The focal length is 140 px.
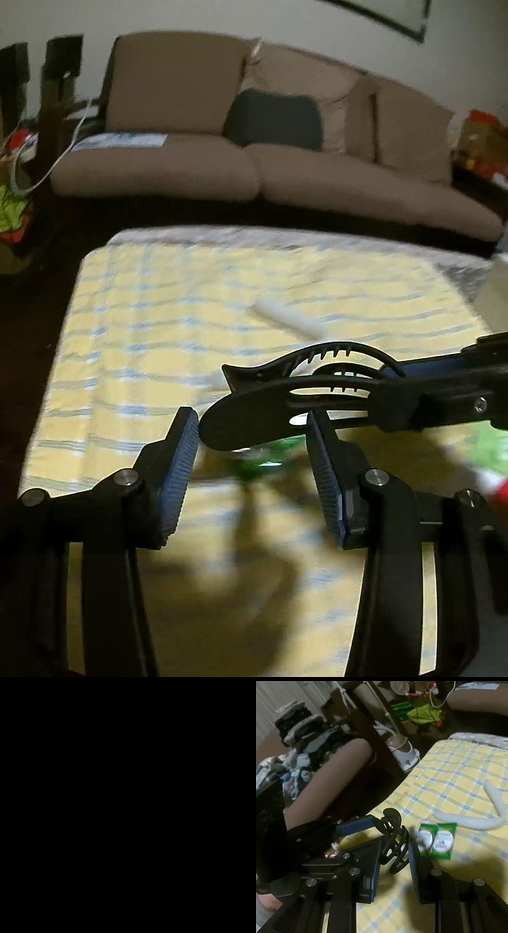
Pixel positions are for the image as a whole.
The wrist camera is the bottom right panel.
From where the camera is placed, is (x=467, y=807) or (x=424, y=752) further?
(x=424, y=752)

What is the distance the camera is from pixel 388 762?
0.831 m

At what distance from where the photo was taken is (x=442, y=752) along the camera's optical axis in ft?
1.026

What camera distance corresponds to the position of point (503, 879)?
0.347ft

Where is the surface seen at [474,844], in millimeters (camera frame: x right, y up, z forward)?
(121, -49, 156)

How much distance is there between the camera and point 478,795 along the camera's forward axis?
0.200 meters

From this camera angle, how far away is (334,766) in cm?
68.6

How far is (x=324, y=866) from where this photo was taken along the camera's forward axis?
11.0 cm

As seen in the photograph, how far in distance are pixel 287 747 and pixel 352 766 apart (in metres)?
0.634

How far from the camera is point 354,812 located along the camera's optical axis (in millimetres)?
828

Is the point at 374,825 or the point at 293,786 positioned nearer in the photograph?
the point at 374,825

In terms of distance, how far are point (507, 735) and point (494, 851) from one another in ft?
2.586

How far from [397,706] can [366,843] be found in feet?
4.931

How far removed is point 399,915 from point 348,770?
662 millimetres

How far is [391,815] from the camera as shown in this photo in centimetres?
16.4

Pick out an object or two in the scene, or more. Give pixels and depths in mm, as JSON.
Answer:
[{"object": "green sachet", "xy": [438, 840], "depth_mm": 190}]

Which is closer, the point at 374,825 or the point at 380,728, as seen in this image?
the point at 374,825

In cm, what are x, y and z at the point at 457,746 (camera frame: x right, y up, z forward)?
(18.2, 15.0, 29.6)
